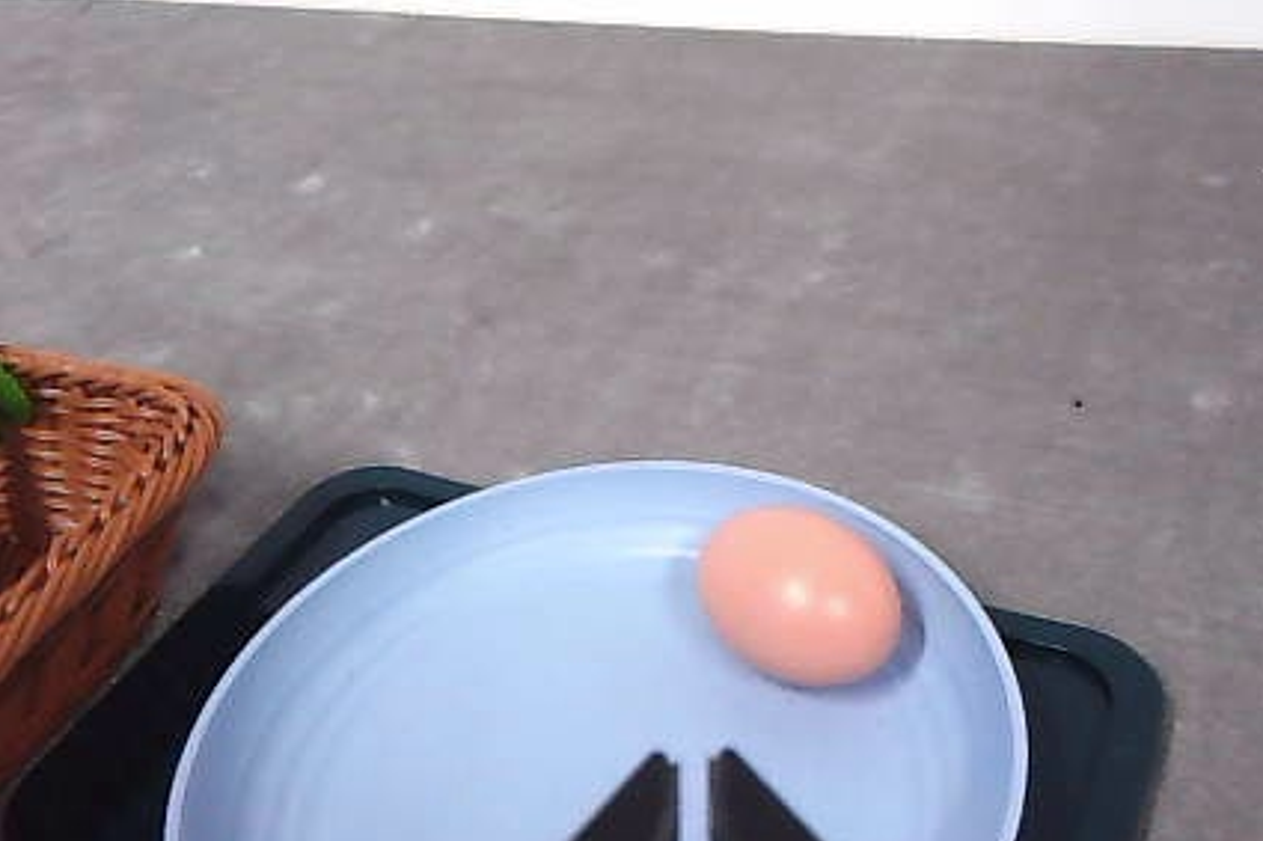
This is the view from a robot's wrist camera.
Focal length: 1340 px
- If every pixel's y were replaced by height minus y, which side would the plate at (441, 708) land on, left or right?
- left
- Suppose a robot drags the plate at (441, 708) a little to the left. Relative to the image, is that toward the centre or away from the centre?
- away from the centre
